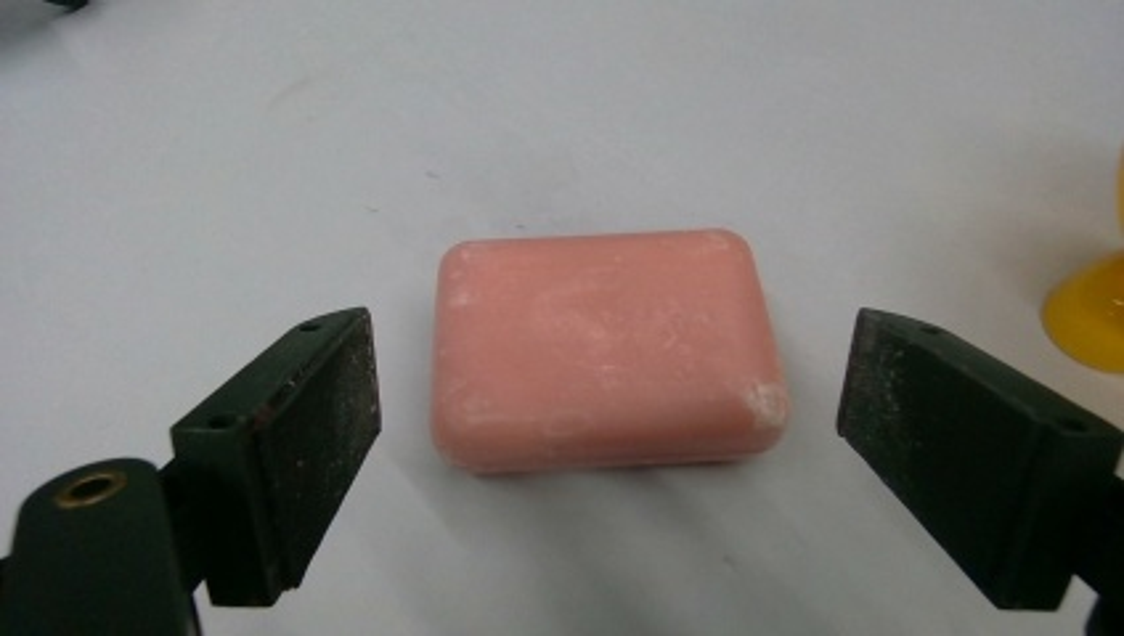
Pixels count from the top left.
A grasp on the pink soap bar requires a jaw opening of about 73 mm.
